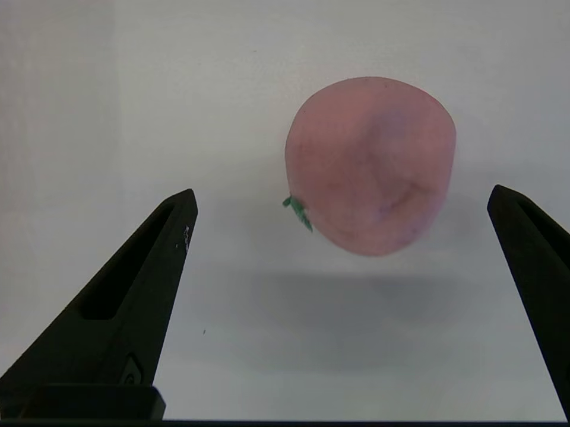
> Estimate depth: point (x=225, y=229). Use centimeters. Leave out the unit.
17.9
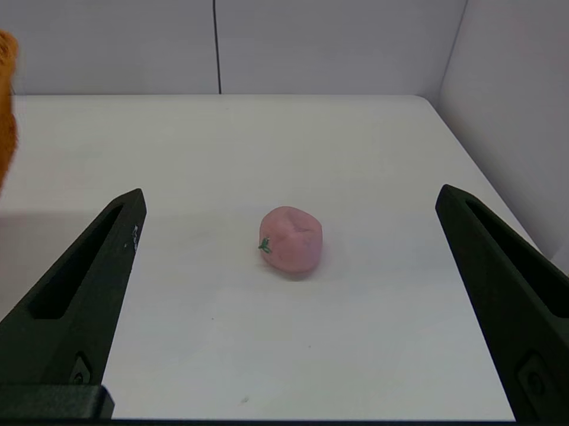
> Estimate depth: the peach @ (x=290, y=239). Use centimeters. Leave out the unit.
30.8
